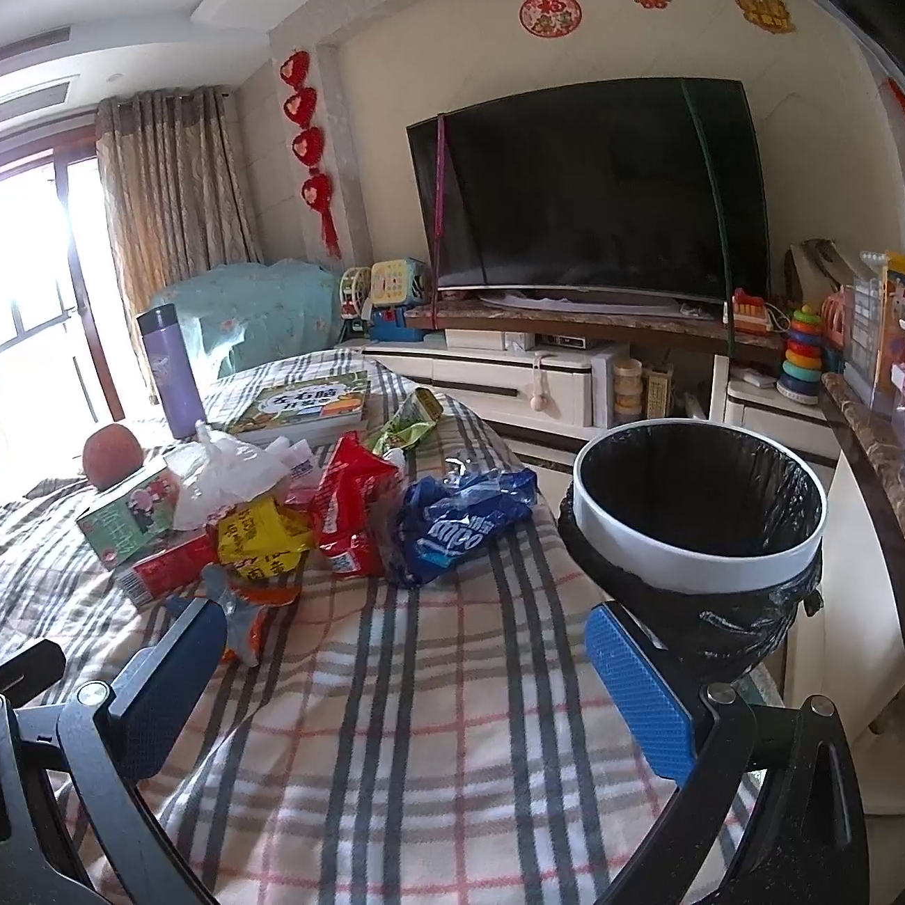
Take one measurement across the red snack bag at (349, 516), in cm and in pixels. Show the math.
Real size ≈ 8.3 cm
Edge pixels: (341, 575), (361, 444)
Size in the image = √((361 − 341)² + (575 − 444)²) = 133 px
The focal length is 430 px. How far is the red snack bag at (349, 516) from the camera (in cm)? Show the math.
Distance = focal length × real size / size in the image = 430 × 8.3 / 133 = 26.8 cm
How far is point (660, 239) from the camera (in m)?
0.935
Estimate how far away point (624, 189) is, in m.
0.921
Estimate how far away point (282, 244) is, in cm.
230.8
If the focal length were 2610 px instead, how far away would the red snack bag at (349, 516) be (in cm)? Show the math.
Distance = focal length × real size / size in the image = 2610 × 8.3 / 133 = 162.9 cm
